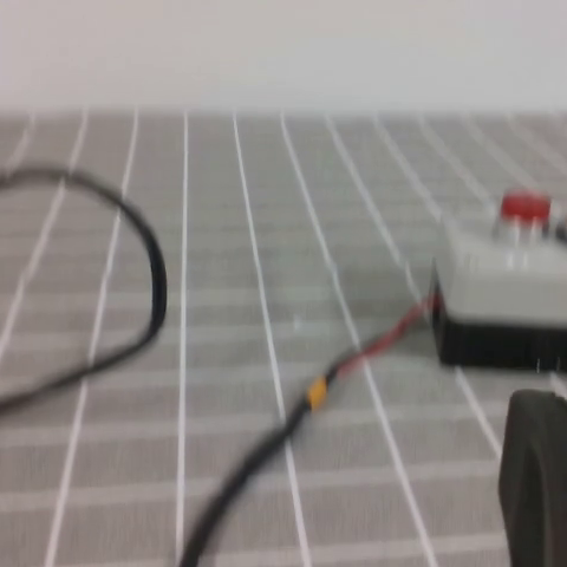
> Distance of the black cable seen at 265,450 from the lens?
32.1 cm
